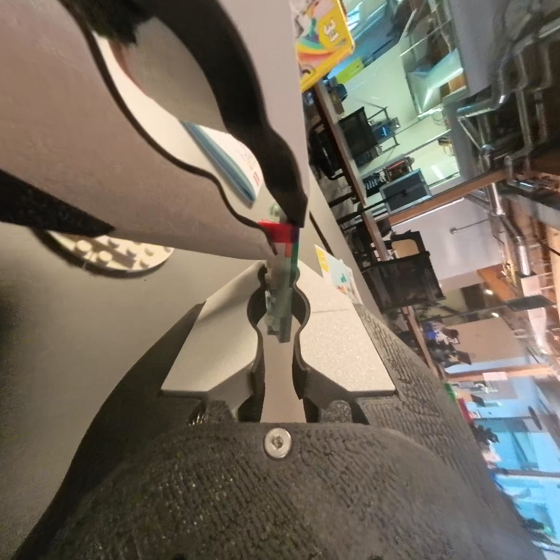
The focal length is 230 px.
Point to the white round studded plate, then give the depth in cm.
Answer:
(121,254), 10.9 cm

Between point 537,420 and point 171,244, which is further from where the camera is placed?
point 537,420

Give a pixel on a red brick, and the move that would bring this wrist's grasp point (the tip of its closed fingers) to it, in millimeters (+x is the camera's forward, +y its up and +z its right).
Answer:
[277,233], offset (-52, 6, -1)

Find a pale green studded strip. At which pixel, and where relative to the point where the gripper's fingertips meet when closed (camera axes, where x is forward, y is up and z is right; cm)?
(280, 303), offset (-4.1, -2.5, 0.1)

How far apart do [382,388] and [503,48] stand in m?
5.398

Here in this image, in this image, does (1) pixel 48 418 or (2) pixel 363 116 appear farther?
(2) pixel 363 116

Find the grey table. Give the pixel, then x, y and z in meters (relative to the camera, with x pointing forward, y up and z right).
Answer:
(91, 318), at (0.095, -0.015, -0.077)

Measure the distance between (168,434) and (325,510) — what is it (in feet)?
0.115

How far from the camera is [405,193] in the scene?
181.6 centimetres

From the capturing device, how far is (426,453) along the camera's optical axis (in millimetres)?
50

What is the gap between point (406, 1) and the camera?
14.879ft

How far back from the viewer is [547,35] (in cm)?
251.6

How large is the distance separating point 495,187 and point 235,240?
5.849m

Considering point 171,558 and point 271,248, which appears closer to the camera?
point 171,558

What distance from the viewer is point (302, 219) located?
0.097 metres

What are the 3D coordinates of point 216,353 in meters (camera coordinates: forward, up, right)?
(0.075, -0.023, -0.020)

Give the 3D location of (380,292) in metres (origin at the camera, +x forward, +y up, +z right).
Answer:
(2.097, -0.113, 0.899)

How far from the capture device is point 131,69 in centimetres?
6.5

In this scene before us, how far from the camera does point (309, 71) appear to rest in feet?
1.079

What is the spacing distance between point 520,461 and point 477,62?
699.4 cm

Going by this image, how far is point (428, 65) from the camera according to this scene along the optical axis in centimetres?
478.0
